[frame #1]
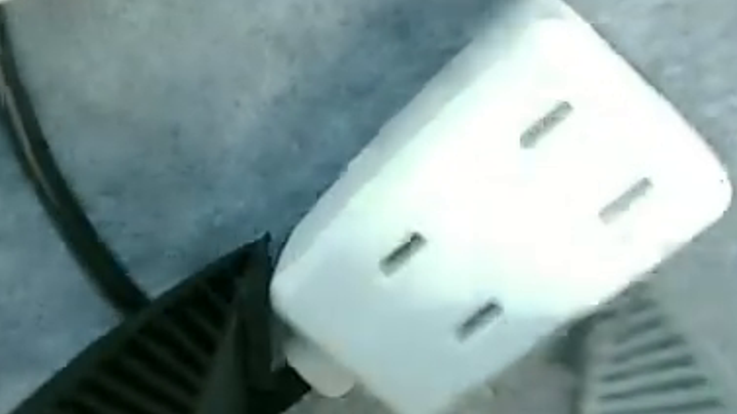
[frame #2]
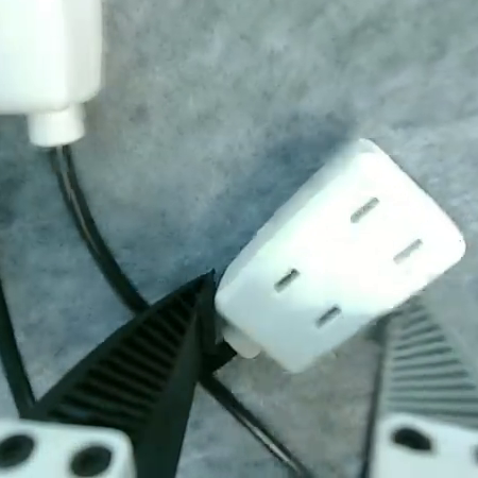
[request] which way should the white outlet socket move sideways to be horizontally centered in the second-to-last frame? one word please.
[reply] Left.
